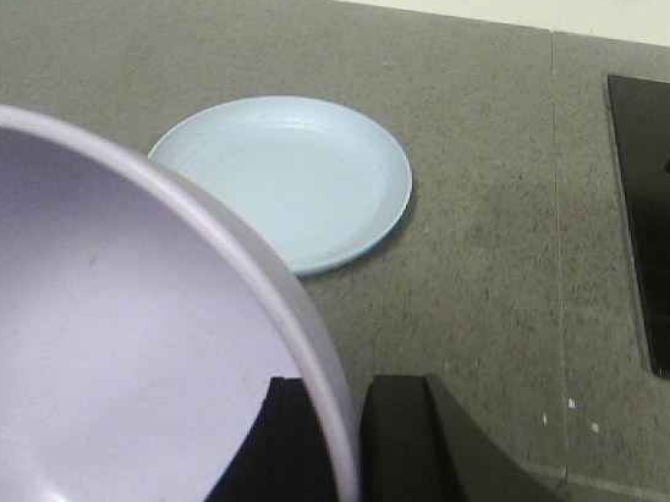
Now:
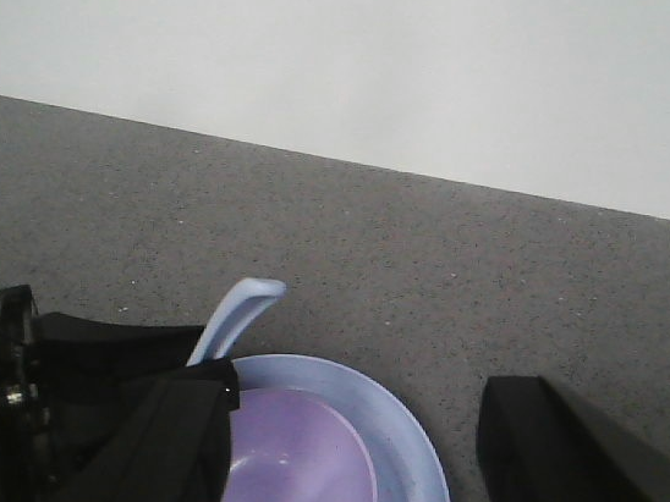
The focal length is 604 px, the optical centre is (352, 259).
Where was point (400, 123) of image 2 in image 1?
out of view
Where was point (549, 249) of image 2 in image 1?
[461, 48]
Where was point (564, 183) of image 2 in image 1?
[470, 3]
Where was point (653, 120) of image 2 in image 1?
out of view
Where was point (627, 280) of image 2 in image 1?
[518, 63]
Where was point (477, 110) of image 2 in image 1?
out of view
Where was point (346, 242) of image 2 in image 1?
[304, 47]
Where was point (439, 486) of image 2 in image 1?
[396, 158]
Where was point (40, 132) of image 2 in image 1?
out of view
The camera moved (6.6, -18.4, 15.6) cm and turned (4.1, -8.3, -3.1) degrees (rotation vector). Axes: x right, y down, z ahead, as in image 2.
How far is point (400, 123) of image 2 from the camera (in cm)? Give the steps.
Same point in image 1: out of view, so can't triangulate
Depth ≈ 62.9 cm
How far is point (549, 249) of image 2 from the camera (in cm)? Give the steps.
Same point in image 1: (461, 48)
Lens distortion: small
Without the rotation = (461, 48) rotated by (-4.1, 8.3, 3.1) degrees = (561, 97)
Disparity in y = 97 - 249 = -152 px
Pixels from centre = 97 - 259 = -162 px
Depth = (focal length * move down - pixels from centre * move ahead) / disparity = (604 * (-18.4) - (-162) * 15.6) / (-152) = (-11113.6 - (-2527.2)) / (-152) = -8586.4 / (-152) = 56.5 cm
